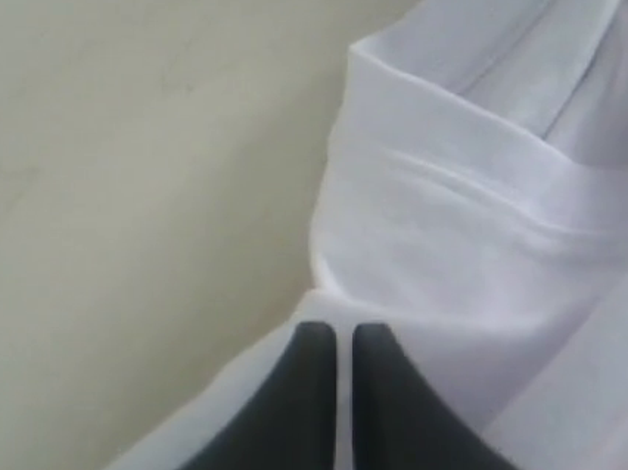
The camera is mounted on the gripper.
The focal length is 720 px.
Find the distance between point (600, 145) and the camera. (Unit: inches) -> 7 inches
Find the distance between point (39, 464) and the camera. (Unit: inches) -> 6 inches
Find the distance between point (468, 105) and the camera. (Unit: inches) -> 7 inches
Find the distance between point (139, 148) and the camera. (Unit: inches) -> 7 inches
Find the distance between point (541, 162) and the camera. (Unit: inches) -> 7 inches
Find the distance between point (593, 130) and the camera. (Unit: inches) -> 7 inches
